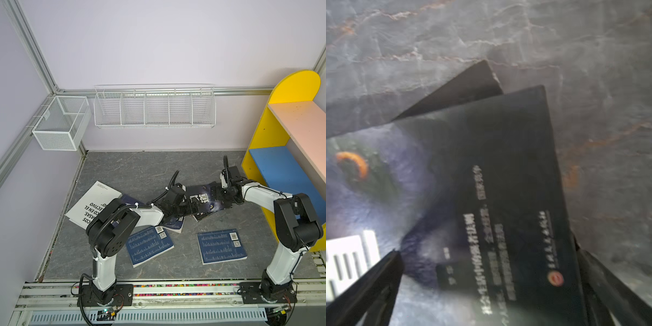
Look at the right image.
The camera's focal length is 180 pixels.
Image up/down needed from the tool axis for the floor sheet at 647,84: Up.
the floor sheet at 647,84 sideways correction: Right 91 mm.
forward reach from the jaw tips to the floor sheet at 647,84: 46 mm.
